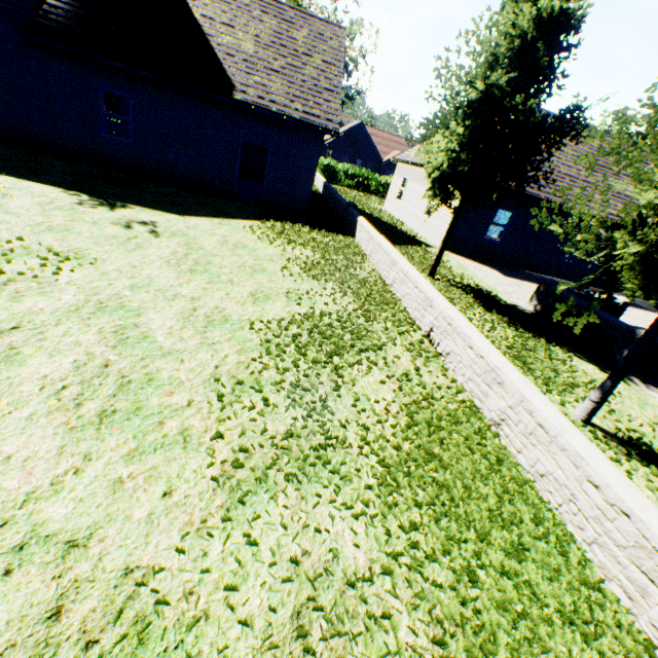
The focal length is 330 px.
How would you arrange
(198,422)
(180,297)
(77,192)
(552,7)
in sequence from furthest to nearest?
1. (77,192)
2. (552,7)
3. (180,297)
4. (198,422)

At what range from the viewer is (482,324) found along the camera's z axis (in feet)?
27.3

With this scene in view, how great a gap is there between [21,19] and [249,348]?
14569 mm

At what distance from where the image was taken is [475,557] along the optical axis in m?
3.02

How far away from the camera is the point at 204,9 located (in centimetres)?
1323

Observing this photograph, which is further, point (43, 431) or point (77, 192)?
point (77, 192)

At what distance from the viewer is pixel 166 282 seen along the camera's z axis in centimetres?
595

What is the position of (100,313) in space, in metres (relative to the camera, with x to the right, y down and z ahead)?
(-3.24, -0.23, 4.66)

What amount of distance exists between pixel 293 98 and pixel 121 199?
312 inches

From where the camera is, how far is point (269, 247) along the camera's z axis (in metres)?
9.35

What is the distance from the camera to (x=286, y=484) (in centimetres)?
308

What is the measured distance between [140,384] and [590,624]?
15.8 ft

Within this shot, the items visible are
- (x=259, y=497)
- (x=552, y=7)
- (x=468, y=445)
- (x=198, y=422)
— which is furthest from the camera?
(x=552, y=7)

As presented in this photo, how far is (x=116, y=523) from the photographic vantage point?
2.49m

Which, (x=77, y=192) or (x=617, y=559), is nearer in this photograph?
(x=617, y=559)

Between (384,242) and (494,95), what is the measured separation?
14.3ft

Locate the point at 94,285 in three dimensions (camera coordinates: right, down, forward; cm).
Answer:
(-373, -69, 523)

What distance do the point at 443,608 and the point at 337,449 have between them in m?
1.60

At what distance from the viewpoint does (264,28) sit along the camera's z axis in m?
13.9

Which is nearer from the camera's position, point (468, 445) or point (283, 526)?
point (283, 526)

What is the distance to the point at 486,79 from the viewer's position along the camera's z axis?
8.09 m

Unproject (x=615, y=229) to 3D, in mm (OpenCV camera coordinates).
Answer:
(15108, -5235, 17359)

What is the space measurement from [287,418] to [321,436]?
45 centimetres
